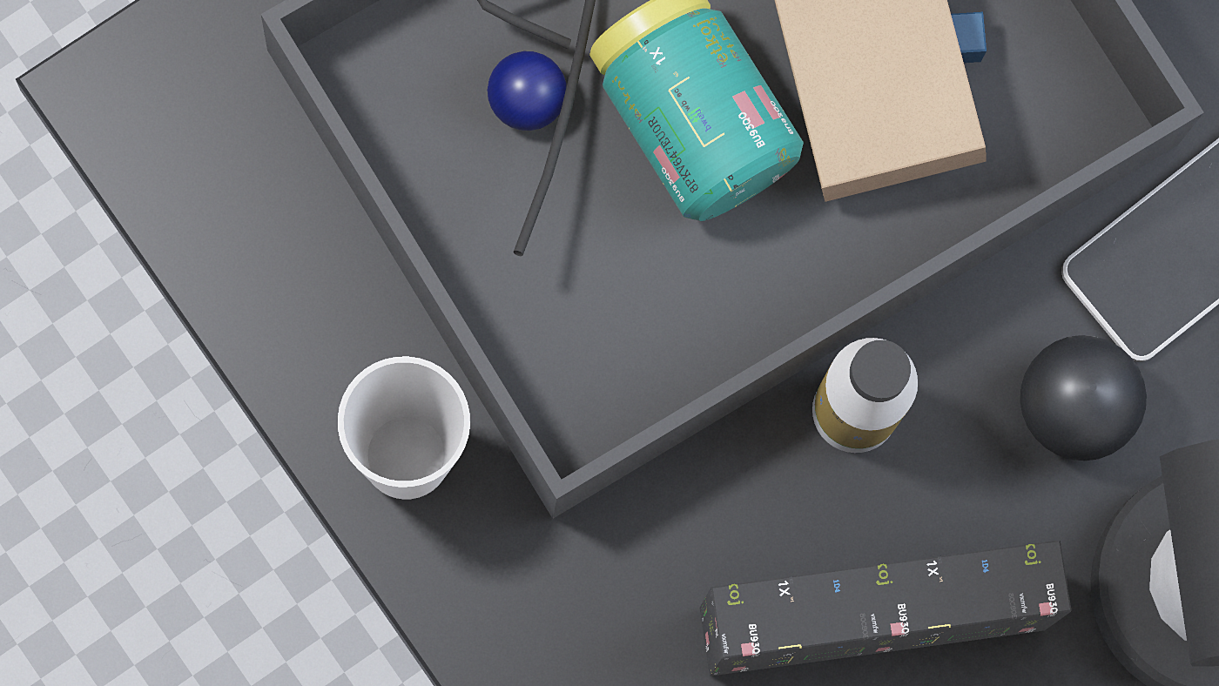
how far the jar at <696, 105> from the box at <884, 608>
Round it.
1 ft
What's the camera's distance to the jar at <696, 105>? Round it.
7 ft
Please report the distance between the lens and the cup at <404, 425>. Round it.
7 ft
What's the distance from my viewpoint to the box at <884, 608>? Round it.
6 ft
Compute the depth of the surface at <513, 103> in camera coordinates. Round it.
7 ft
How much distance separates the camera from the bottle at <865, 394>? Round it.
6 ft
